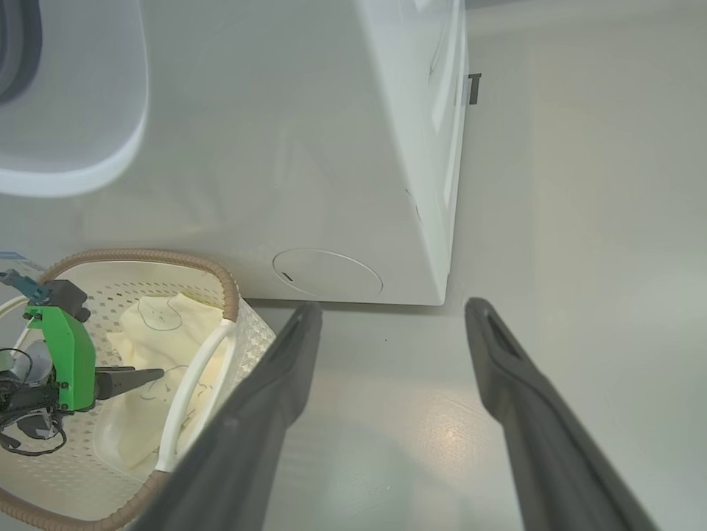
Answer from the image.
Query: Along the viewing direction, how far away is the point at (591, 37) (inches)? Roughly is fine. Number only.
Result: 24
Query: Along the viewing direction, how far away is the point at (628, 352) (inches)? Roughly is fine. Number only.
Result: 13
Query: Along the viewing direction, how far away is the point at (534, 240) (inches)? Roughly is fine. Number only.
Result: 17
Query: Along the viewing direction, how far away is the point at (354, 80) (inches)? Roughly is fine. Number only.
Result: 7
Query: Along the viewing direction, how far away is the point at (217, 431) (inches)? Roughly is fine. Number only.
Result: 3
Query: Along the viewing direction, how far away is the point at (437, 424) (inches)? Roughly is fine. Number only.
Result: 14
